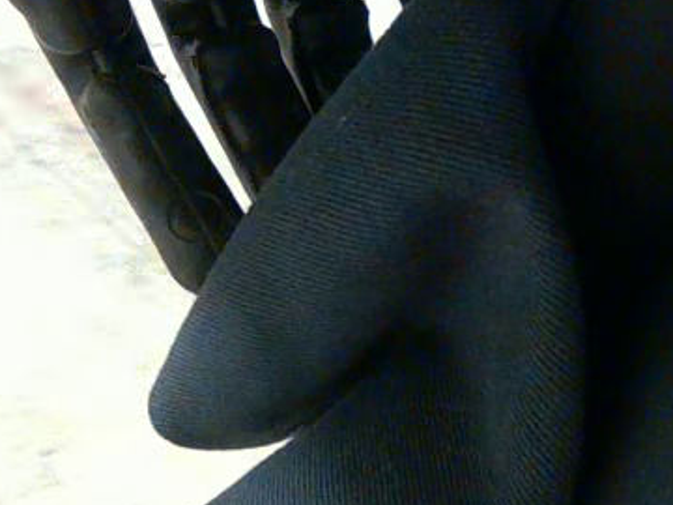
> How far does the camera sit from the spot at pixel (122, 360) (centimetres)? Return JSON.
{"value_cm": 56.5}
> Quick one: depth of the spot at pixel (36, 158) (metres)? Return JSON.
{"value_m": 0.569}
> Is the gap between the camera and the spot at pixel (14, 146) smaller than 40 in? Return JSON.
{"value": true}
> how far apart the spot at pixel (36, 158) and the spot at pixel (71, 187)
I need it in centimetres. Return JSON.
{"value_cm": 3.2}
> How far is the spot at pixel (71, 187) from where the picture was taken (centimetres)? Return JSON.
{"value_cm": 57.3}
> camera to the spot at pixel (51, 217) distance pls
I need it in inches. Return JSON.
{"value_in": 22.3}
